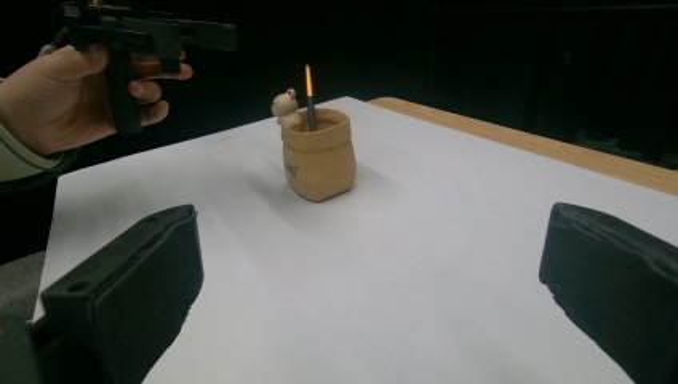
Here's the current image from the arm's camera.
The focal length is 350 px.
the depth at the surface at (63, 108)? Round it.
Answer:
31 cm
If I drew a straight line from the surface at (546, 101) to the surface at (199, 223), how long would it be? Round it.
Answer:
149 cm
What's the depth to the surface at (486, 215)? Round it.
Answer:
31 cm
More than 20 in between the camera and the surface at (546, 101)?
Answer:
yep
